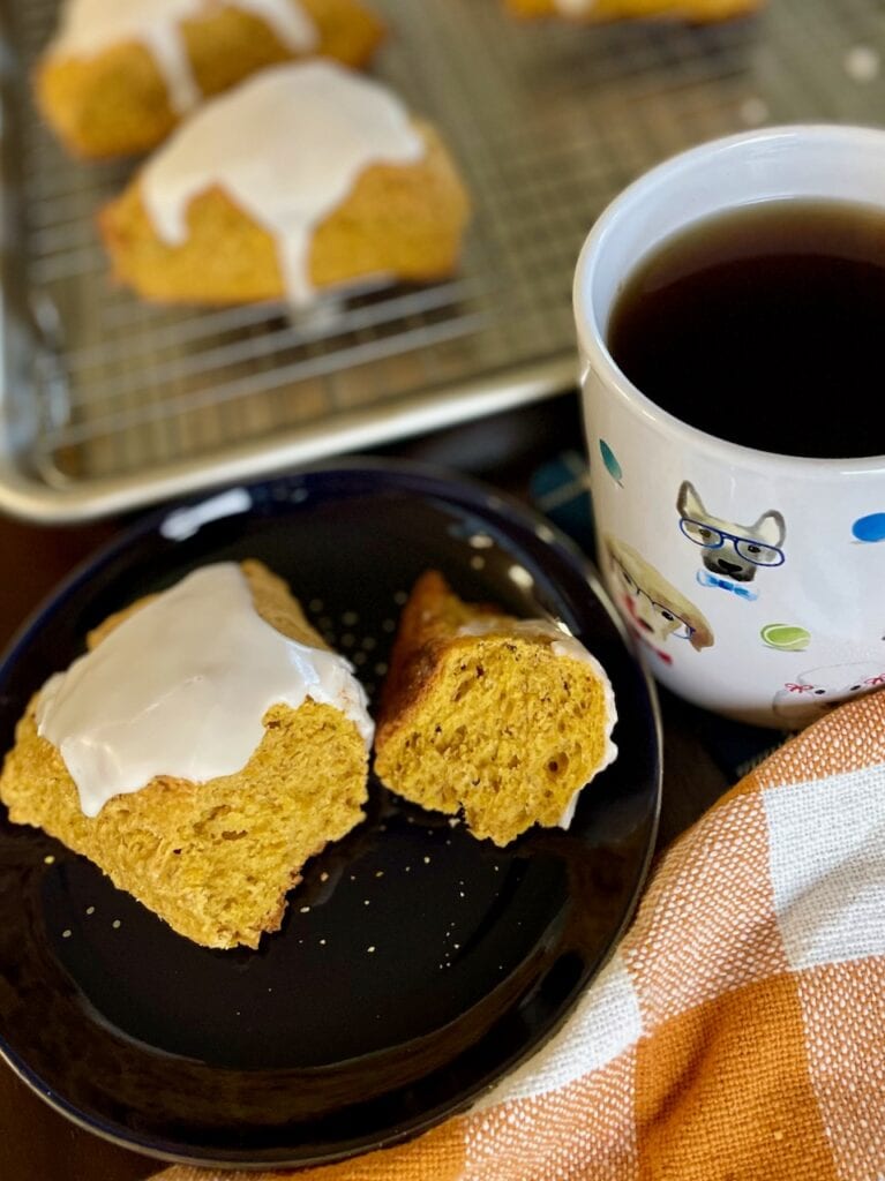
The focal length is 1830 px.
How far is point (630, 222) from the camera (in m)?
0.356
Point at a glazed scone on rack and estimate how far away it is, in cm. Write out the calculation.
Location: (289, 196)
Opposite edges: (104, 228), (451, 164)
Apparent span = √((451 − 104)² + (228 − 164)²) = 353 px
Actual span ≈ 9.5 cm
Distance = focal length × actual span / apparent span = 1830 × 9.5 / 353 = 49.2 cm
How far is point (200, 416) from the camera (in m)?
0.494
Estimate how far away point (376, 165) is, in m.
0.489
